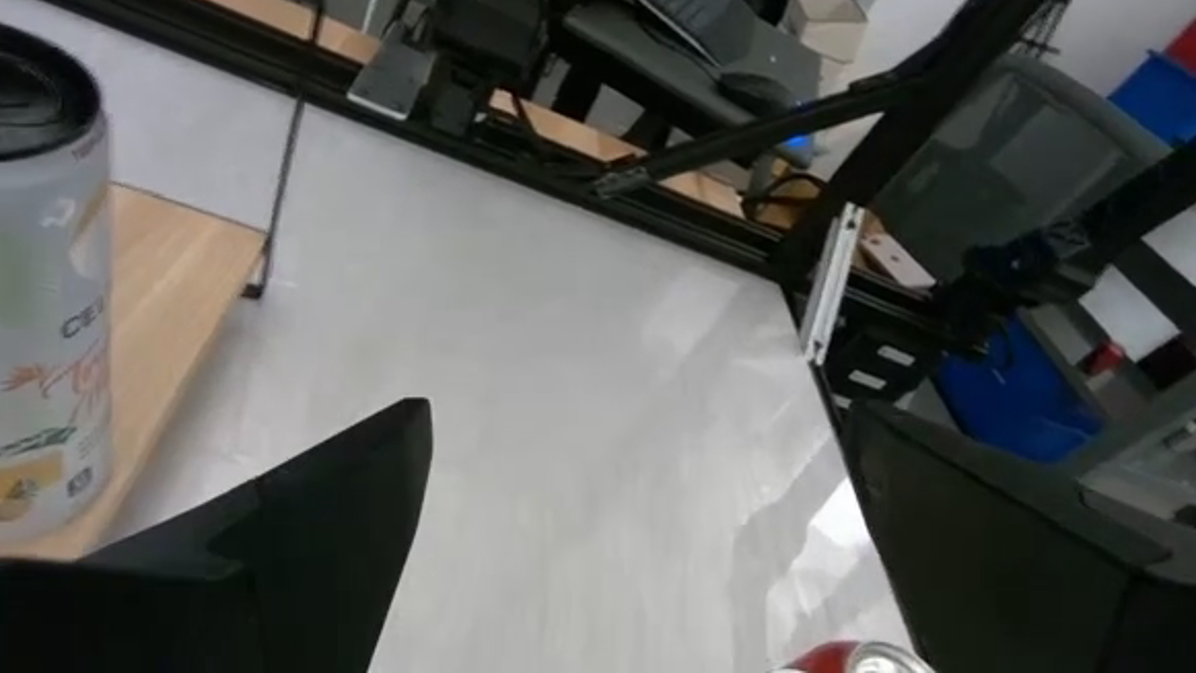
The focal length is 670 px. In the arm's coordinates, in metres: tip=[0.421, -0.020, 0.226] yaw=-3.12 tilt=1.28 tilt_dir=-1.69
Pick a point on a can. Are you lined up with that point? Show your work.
Can: at (7, 124)
Going straight down, the gripper lands: below the picture
Error right in the picture ≈ -0.128 m
Error up in the picture ≈ 0.057 m
Picture right, in the arm's axes = (cos(yaw), sin(yaw)) = (cos(-3.12), sin(-3.12)) = (-1.000, -0.022)
Picture up, in the arm's axes = (-sin(yaw), cos(yaw)) = (0.022, -1.000)
Move = error right * picture right + error up * picture up = -0.128 * (-1.000, -0.022) + 0.057 * (0.022, -1.000) = (0.129, -0.054) m
New position = tip + move = (0.421, -0.020) + (0.129, -0.054) = (0.550, -0.074) m
Distance to move = sqrt(0.129^2 + (-0.054)^2) = 0.140 m
Lined up (within 0.02 m)? 0.140 >= 0.02, so no
